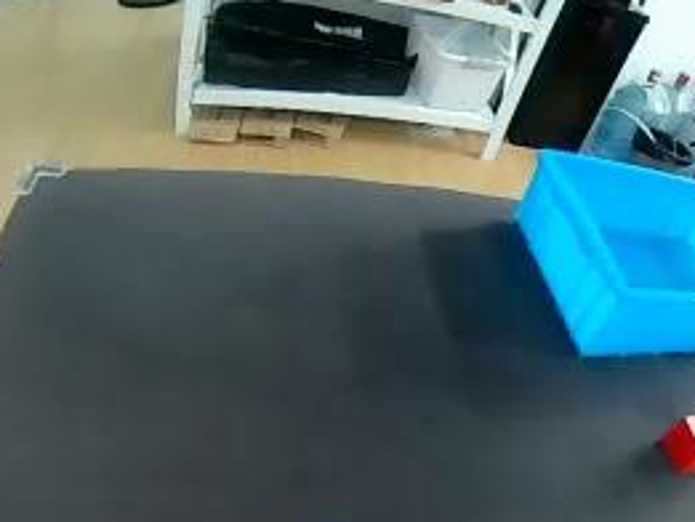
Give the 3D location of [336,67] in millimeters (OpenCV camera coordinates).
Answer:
(-69, -628, 1786)

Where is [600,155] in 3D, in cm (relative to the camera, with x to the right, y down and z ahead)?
(103.1, -46.9, 216.4)

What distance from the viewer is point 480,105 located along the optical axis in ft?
6.284

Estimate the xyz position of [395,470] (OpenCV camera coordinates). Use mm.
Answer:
(22, 111, 288)

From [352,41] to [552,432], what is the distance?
1712 millimetres

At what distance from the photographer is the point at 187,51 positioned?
1647 millimetres

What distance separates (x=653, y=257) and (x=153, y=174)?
1.493 feet

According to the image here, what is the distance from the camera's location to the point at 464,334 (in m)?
0.369

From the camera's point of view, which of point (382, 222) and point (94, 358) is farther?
point (382, 222)

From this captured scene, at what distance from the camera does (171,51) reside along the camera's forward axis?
224.5cm

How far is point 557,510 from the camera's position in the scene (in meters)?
0.275

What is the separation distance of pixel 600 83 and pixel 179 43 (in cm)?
178.4

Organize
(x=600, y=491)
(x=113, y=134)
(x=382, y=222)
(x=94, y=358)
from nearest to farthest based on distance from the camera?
1. (x=600, y=491)
2. (x=94, y=358)
3. (x=382, y=222)
4. (x=113, y=134)

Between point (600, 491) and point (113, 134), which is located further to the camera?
point (113, 134)

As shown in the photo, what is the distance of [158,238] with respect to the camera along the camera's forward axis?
39.2 centimetres

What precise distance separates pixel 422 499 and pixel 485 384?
94 mm

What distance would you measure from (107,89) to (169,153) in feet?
1.802

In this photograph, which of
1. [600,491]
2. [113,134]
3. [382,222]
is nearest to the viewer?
[600,491]

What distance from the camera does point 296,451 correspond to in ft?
0.950

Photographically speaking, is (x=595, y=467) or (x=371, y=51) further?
(x=371, y=51)

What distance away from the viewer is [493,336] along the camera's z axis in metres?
0.371

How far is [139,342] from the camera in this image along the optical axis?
326 millimetres

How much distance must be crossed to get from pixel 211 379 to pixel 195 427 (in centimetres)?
3.2
